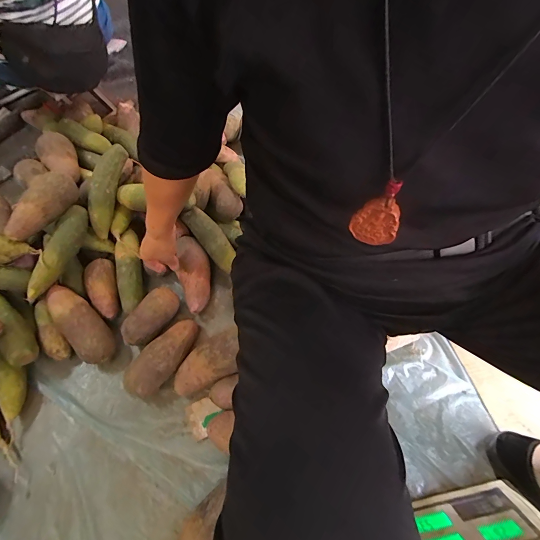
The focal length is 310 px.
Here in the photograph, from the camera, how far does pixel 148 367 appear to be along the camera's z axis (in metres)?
0.554

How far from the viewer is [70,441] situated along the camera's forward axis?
562mm

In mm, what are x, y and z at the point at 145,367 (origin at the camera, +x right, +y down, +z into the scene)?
(-225, 174, 551)

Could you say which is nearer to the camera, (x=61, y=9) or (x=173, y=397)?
(x=173, y=397)

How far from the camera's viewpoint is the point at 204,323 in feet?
2.233

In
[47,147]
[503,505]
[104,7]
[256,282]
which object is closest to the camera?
[256,282]

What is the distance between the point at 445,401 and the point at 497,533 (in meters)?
0.192

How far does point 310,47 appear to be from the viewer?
0.505ft

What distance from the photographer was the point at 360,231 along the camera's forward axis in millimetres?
246

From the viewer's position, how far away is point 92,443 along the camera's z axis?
553mm

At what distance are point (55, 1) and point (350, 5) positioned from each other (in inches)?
36.92

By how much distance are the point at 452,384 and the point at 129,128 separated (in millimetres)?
1055

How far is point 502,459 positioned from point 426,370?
0.169 meters

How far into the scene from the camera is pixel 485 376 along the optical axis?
63.6 cm

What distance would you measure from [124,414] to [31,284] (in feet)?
1.024

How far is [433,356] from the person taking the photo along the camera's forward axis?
2.187 ft

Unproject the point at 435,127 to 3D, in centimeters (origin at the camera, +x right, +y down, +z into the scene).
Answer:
(9.1, -7.9, 17.2)

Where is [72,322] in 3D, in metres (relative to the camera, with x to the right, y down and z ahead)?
(-0.377, 0.099, 0.580)

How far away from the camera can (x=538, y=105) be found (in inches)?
6.21

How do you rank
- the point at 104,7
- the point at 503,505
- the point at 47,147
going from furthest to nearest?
the point at 104,7 → the point at 47,147 → the point at 503,505

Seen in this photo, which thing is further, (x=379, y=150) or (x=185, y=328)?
(x=185, y=328)

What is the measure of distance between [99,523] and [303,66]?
684mm

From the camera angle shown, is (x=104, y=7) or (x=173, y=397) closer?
(x=173, y=397)
